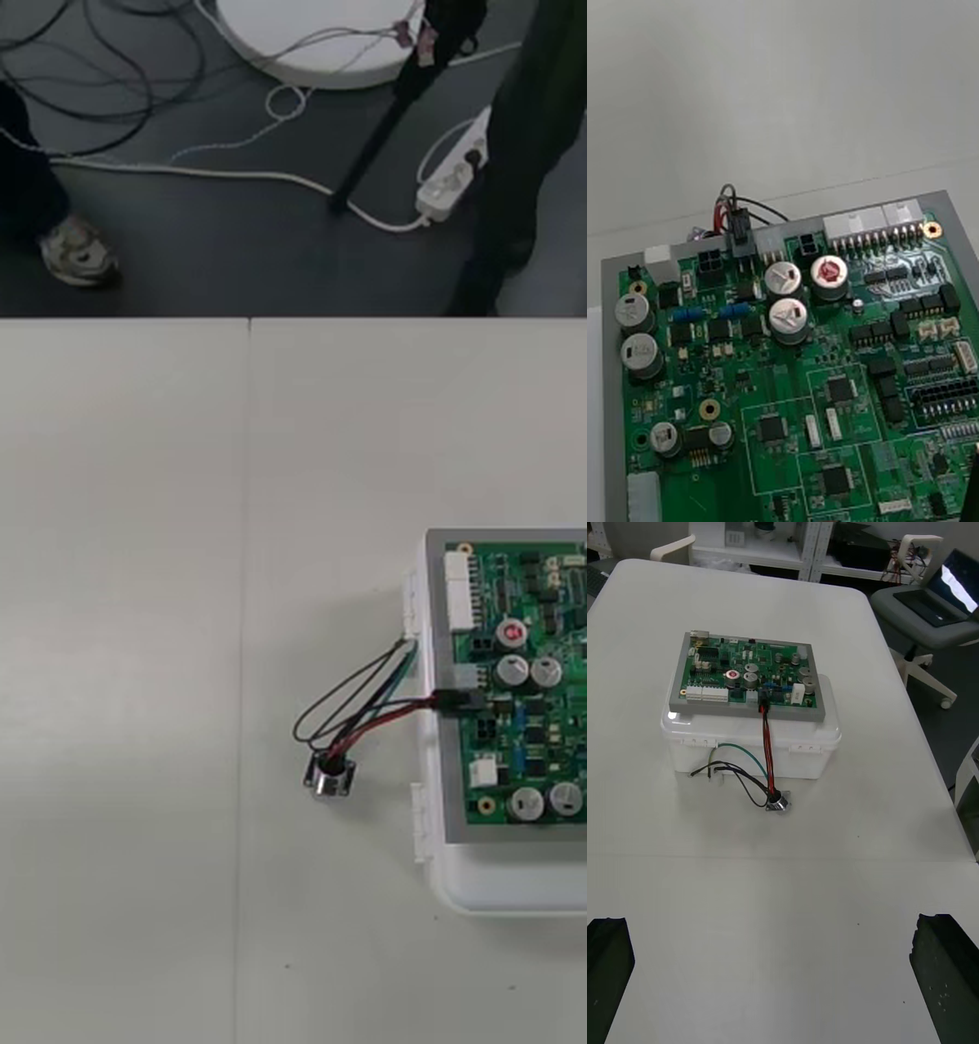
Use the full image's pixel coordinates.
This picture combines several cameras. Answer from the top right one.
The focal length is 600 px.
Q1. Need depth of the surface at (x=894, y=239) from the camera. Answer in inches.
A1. The surface at (x=894, y=239) sits about 12.5 in away.

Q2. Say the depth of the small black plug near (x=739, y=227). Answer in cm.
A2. The camera is 31.5 cm from the small black plug near (x=739, y=227).

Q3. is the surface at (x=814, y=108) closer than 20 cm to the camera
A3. no

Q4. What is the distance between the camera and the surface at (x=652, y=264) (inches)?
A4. About 11.6 in.

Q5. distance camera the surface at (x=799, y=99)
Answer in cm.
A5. Roughly 57.3 cm from the viewpoint.

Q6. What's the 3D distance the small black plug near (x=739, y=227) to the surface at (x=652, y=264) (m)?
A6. 0.050 m or so.

